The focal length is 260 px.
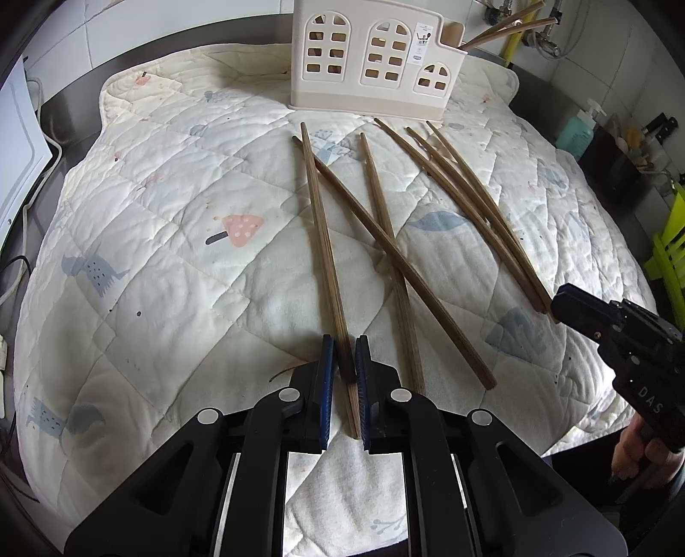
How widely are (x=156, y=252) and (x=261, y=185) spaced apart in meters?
0.088

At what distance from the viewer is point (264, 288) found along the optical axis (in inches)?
5.36

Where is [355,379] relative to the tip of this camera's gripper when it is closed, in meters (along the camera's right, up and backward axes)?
(0.005, -0.011, 0.019)

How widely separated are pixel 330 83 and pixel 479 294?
0.821 ft

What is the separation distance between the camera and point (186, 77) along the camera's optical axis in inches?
9.83

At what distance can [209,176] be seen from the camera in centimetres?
17.6

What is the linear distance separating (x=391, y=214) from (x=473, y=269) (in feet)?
0.220

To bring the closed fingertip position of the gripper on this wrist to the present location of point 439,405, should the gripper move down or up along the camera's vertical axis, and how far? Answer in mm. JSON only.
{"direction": "down", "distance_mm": 30}

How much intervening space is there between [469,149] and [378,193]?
0.524 ft

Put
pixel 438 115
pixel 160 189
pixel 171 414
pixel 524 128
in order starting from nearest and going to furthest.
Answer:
pixel 171 414 < pixel 160 189 < pixel 438 115 < pixel 524 128

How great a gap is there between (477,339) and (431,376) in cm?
3.8

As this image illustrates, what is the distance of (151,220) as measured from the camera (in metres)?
0.149

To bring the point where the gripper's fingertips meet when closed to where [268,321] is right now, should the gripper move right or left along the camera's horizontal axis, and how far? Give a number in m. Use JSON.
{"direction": "left", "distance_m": 0.038}

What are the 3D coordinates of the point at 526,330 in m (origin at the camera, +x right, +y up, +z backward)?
(0.119, -0.035, -0.142)

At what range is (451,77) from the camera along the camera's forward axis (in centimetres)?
22.2

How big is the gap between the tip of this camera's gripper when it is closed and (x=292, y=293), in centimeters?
3.8

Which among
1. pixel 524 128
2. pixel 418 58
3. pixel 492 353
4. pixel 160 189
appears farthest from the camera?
pixel 524 128

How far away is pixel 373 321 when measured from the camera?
0.445 feet

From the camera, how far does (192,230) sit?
0.487ft

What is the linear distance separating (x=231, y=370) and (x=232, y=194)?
0.120m

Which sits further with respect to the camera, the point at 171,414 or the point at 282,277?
the point at 282,277

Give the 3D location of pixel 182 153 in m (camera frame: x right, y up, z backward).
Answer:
(-0.152, 0.115, -0.192)

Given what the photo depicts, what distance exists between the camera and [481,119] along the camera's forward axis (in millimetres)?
321

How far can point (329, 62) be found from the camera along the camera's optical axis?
0.204 m

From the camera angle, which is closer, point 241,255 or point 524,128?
point 241,255

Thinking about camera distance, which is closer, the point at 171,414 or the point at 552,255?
the point at 171,414

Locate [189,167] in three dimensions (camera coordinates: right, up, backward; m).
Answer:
(-0.132, 0.093, -0.182)
